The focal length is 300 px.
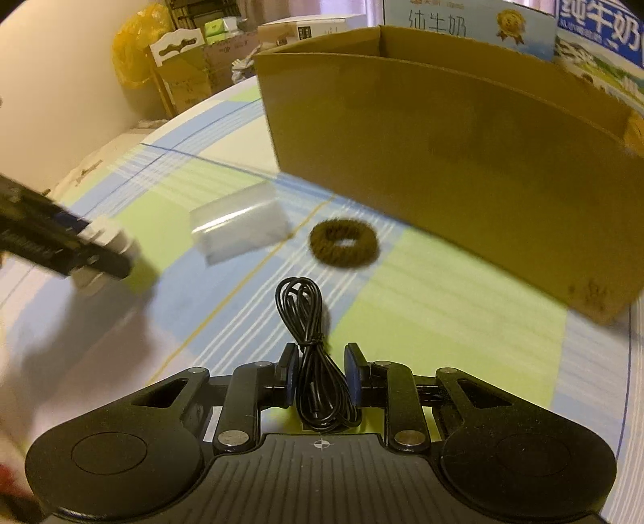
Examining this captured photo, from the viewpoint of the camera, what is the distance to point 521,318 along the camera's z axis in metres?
0.170

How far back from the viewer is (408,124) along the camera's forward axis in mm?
165

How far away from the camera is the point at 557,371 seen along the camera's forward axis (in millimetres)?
142

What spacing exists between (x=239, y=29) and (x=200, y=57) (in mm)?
392

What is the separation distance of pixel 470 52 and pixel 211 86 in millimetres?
1059

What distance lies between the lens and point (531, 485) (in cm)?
3.6

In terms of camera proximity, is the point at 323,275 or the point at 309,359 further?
the point at 323,275

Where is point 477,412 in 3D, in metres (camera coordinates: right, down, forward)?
(0.038, 0.033, 0.062)

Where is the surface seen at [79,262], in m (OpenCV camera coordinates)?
(-0.149, -0.010, 0.140)

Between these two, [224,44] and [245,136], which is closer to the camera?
[245,136]

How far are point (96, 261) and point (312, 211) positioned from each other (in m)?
0.176

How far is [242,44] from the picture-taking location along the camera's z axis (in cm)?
98.3

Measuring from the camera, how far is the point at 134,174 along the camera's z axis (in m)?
0.351

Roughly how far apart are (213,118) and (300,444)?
0.511 meters

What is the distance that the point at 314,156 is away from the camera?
0.801 ft

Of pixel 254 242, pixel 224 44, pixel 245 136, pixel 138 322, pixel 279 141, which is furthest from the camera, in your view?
pixel 224 44

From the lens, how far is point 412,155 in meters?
0.181
